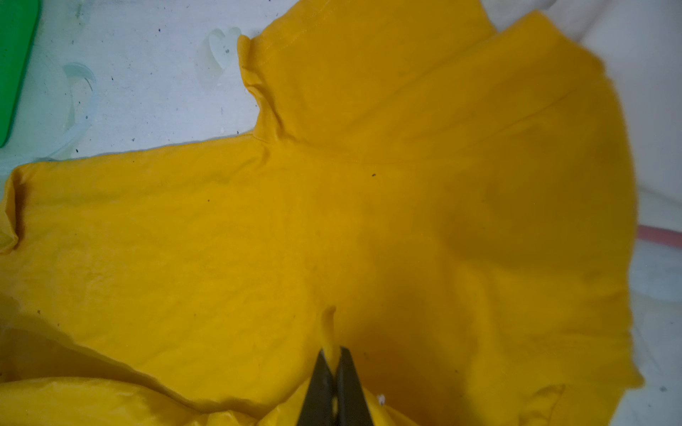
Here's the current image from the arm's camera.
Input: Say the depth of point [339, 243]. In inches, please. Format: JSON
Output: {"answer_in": 7.1}
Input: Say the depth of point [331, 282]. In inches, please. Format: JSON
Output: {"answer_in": 7.1}
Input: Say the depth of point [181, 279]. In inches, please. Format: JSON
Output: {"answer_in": 8.7}
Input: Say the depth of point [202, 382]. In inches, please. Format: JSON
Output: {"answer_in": 8.5}
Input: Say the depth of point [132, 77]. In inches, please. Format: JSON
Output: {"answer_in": 9.3}
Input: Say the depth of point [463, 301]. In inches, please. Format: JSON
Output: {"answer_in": 6.1}
